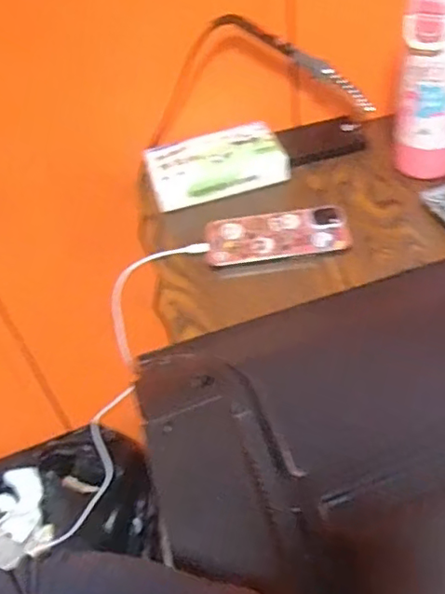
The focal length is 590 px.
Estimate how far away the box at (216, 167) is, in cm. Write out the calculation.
Opposite edges: (150, 184), (285, 150)
Actual size parallel to the image plane ≈ 15.7 cm
Size in pixels = √((285 - 150)² + (184 - 150)²) = 139 px
Depth = focal length × actual size / size in pixels = 590 × 15.7 / 139 = 66.6 cm
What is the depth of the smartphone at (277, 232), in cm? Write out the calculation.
Opposite edges: (207, 246), (348, 227)
Actual size parallel to the image plane ≈ 14.6 cm
Size in pixels = √((348 - 207)² + (246 - 227)²) = 142 px
Depth = focal length × actual size / size in pixels = 590 × 14.6 / 142 = 60.7 cm
